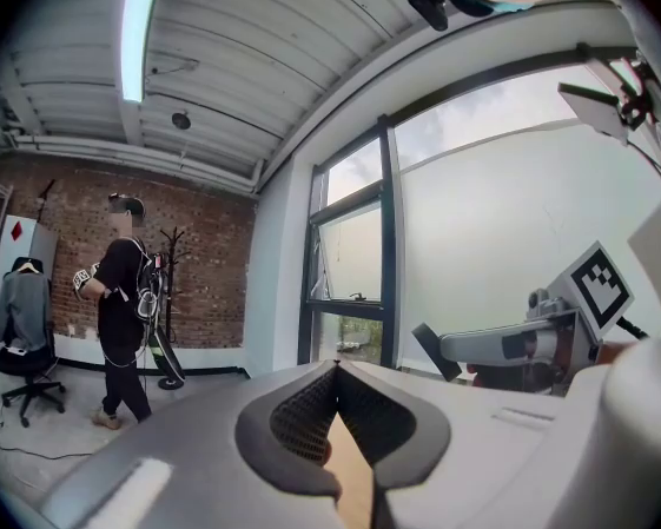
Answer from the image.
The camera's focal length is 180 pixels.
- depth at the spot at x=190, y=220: 1.97 m
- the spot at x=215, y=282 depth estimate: 2.13 m
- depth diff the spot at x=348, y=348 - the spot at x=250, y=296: -0.81 m
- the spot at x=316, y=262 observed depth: 1.75 m
